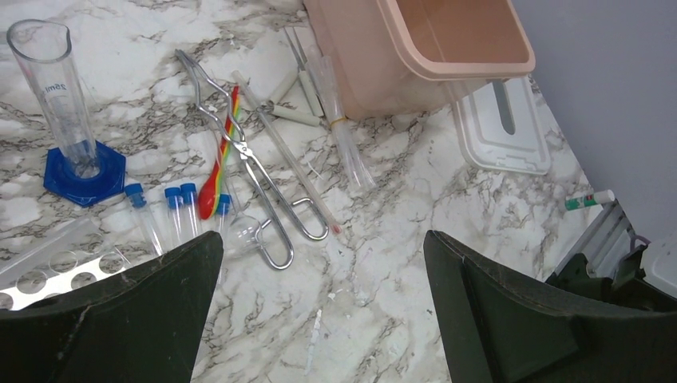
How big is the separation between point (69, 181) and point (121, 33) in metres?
0.151

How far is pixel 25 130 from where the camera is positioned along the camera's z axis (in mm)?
263

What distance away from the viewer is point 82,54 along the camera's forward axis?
297 mm

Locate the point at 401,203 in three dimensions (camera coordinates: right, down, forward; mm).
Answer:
(74, 9, 431)

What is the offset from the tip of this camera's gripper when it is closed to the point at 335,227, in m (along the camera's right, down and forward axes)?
(0.001, 0.015, 0.222)

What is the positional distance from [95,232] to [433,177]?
0.383 m

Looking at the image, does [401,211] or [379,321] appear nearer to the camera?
[379,321]

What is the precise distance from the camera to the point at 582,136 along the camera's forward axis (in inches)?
27.77

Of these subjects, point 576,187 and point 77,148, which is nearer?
point 77,148

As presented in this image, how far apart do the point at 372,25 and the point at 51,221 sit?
31.2cm

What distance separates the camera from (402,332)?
1.251 feet

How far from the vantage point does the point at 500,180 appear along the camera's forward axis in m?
0.548

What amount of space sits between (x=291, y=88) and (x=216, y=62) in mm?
84

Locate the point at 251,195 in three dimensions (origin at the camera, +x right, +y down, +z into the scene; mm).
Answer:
(-88, 0, 339)

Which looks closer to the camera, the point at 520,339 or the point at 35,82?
the point at 520,339

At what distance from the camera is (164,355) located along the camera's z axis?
0.098 m

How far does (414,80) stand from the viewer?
0.317 meters

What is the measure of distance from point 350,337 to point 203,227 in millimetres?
180

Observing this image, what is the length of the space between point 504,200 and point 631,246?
395 millimetres

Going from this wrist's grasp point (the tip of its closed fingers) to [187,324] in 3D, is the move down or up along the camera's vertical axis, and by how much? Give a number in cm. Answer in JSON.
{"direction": "down", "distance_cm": 2.3}

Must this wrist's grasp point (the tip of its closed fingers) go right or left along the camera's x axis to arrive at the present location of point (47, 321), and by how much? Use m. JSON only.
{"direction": "left", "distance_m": 0.043}

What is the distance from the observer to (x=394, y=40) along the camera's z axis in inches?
11.54

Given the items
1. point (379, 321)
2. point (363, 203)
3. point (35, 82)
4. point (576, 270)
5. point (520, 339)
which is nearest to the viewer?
point (520, 339)

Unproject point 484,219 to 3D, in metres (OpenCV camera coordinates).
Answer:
(0.209, 0.035, 0.503)

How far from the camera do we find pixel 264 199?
0.339 m

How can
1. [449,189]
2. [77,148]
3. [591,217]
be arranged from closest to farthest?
1. [77,148]
2. [449,189]
3. [591,217]

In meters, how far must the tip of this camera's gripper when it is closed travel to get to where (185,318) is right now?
0.061
